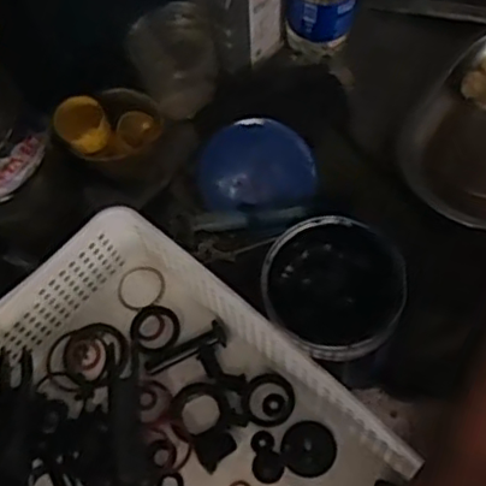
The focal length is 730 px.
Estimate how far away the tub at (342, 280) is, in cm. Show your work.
Edges: (333, 215), (334, 363)
Actual size ≈ 10.8 cm
Size in pixels = √((334 - 333)² + (363 - 215)²) = 148 px
Distance from the camera = focal length · actual size / size in pixels = 730 · 10.8 / 148 = 53.3 cm
